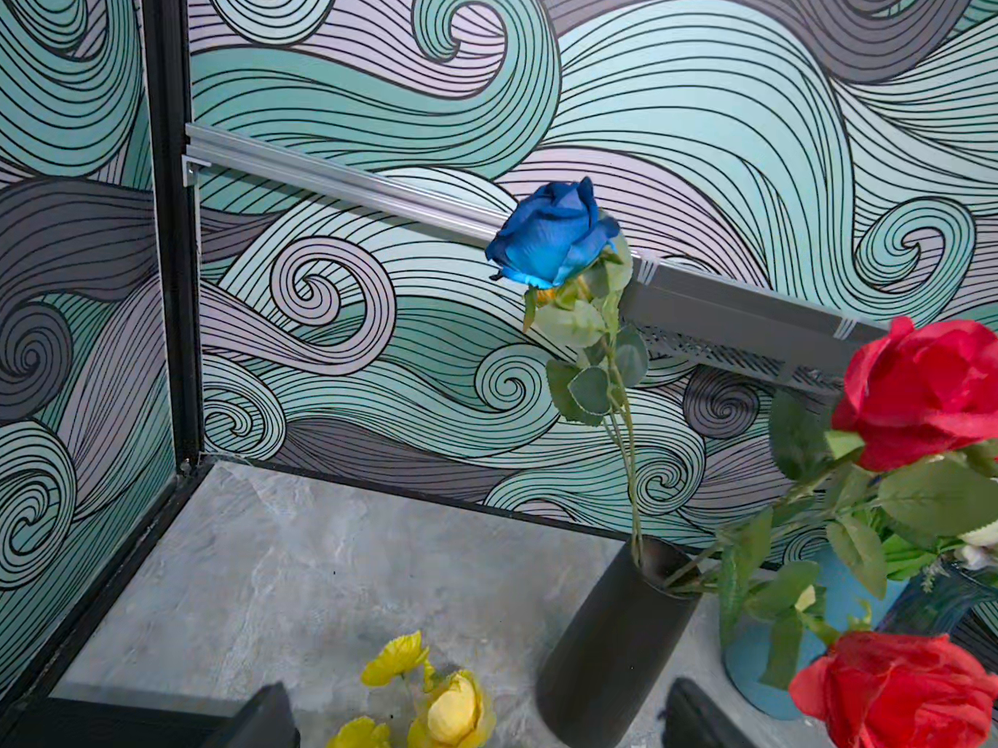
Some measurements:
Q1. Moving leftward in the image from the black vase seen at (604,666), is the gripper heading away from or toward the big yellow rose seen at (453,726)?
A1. Toward

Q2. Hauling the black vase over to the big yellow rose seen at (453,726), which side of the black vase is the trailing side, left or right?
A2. Right

